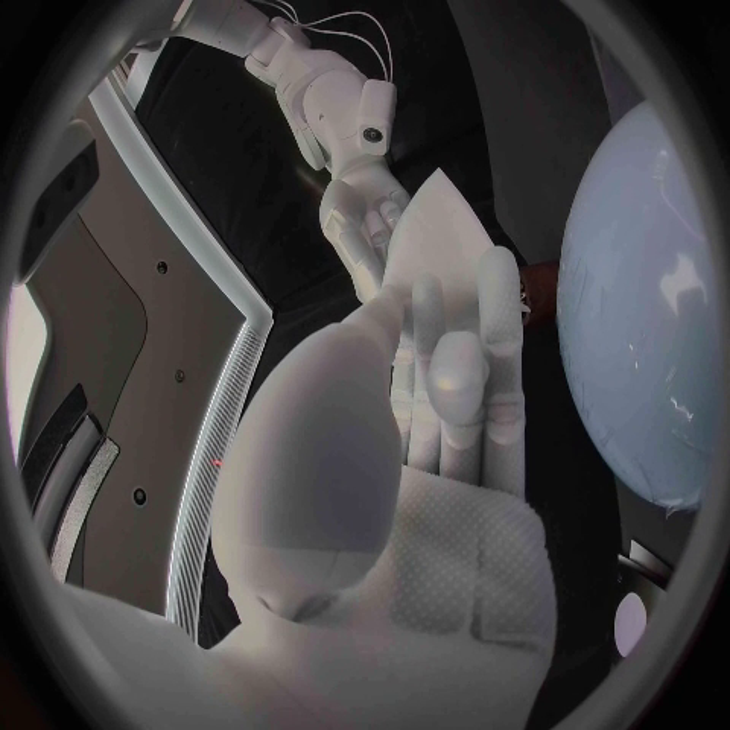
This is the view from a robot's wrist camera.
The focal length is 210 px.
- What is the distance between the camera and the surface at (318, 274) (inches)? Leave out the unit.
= 51.7
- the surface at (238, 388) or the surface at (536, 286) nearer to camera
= surface at (536, 286)
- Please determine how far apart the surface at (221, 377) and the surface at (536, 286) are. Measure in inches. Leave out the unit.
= 60.0
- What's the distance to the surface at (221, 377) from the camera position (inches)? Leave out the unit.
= 45.4
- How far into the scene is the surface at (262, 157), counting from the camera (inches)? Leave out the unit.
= 30.4
